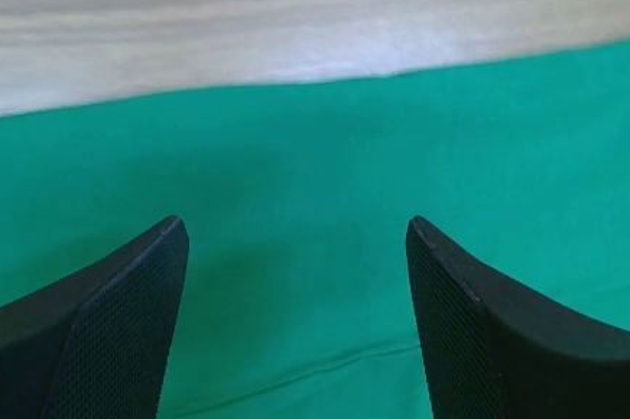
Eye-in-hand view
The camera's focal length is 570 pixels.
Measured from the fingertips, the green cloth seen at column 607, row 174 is 16.3 centimeters away.
